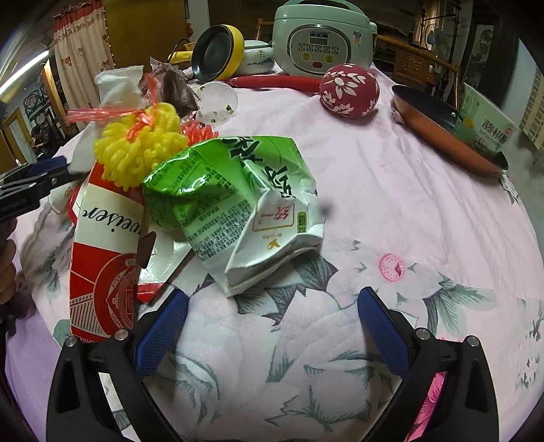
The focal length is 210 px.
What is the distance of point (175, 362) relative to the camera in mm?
86

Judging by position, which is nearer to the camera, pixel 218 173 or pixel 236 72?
pixel 218 173

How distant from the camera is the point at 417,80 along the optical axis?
0.641 meters

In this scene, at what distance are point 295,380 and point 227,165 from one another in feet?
0.350

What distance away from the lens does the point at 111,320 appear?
0.252 ft

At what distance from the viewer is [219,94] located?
7.90 inches

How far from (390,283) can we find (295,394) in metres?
0.084

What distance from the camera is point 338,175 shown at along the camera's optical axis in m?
0.169

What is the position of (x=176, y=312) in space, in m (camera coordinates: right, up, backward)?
(-0.049, -0.041, -0.093)

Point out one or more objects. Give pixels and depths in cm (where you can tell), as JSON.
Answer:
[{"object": "plastic lid", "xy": [218, 102], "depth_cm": 20.3}, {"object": "green noodle cup", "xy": [490, 125]}, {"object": "orange pan", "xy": [445, 129]}, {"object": "crumpled green-and-white bag", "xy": [238, 210], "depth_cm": 8.7}, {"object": "carton", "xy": [102, 265], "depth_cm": 7.8}, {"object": "handle", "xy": [350, 90], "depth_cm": 19.8}]

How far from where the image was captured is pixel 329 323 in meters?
0.101

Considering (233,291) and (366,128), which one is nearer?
(233,291)

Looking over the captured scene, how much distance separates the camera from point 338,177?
0.167 meters

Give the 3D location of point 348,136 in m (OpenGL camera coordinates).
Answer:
(0.086, 0.109, -0.211)

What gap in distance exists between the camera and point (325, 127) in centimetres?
21.9

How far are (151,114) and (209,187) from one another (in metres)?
0.054

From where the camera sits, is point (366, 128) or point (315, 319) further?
point (366, 128)

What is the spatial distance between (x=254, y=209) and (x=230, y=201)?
11 mm
